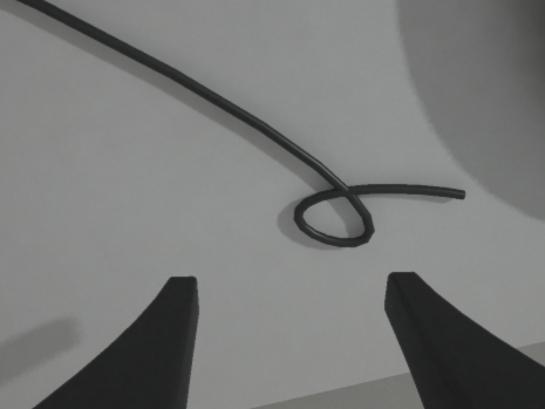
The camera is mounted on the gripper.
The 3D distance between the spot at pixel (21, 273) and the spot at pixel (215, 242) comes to 66 millimeters.
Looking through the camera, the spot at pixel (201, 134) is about 140 millimeters away.
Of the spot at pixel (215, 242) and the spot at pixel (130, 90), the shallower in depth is the spot at pixel (130, 90).
